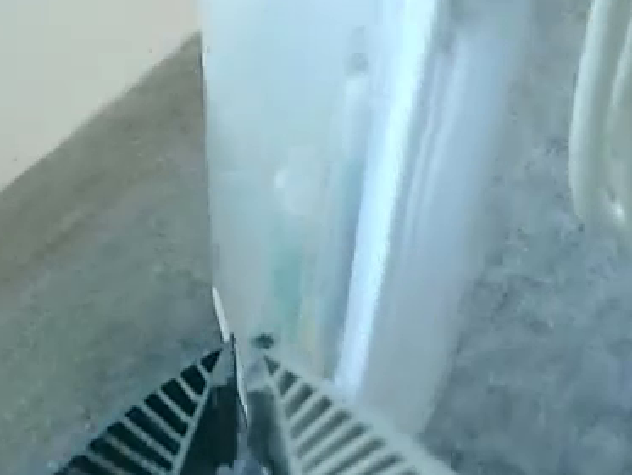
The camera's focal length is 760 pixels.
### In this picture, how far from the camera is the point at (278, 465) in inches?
4.3 in

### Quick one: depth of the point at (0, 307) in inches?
16.3 in

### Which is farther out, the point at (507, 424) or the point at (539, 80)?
the point at (539, 80)

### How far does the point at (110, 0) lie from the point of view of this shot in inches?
19.8 in

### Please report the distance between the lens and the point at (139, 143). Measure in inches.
19.1 in

